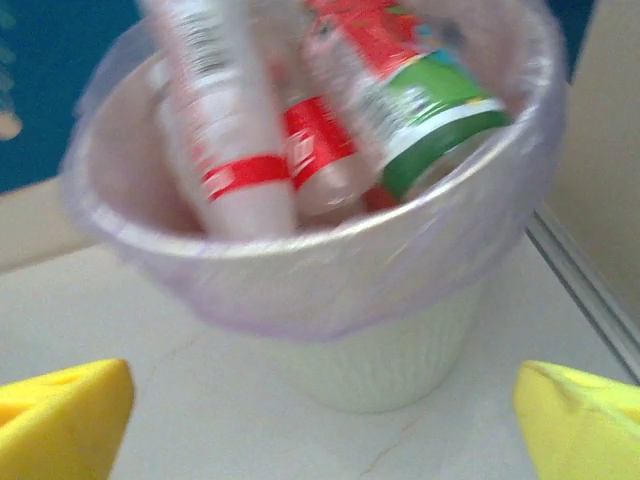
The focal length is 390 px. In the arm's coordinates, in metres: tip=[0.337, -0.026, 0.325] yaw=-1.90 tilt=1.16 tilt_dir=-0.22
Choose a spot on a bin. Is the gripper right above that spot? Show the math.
Bin: at (330, 272)
Going straight down, the gripper lands: below the picture
Gap right in the picture ~ -0.004 m
Gap up in the picture ~ 0.052 m
Picture right, in the arm's axes = (cos(yaw), sin(yaw)) = (cos(-1.90), sin(-1.90)) = (-0.323, -0.946)
Picture up, in the arm's axes = (-sin(yaw), cos(yaw)) = (0.946, -0.323)
Move = gap right * picture right + gap up * picture up = -0.004 * (-0.323, -0.946) + 0.052 * (0.946, -0.323) = (0.050, -0.013) m
Goal = tip + move = (0.337, -0.026) + (0.050, -0.013) = (0.387, -0.039) m
Length of the move = sqrt(0.050**2 + (-0.013)**2) = 0.052 m
Lined up (within 0.02 m)? 0.052 >= 0.02, so no
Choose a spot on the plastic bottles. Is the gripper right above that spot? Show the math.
Plastic bottles: at (240, 150)
Going straight down, the gripper lands: below the picture
Gap right in the picture ~ -0.048 m
Gap up in the picture ~ 0.125 m
Picture right, in the arm's axes = (cos(yaw), sin(yaw)) = (cos(-1.90), sin(-1.90)) = (-0.323, -0.946)
Picture up, in the arm's axes = (-sin(yaw), cos(yaw)) = (0.946, -0.323)
Move = gap right * picture right + gap up * picture up = -0.048 * (-0.323, -0.946) + 0.125 * (0.946, -0.323) = (0.134, 0.005) m
Goal = tip + move = (0.337, -0.026) + (0.134, 0.005) = (0.471, -0.021) m
Length of the move = sqrt(0.134**2 + 0.005**2) = 0.134 m
Lined up (within 0.02 m)? 0.134 >= 0.02, so no
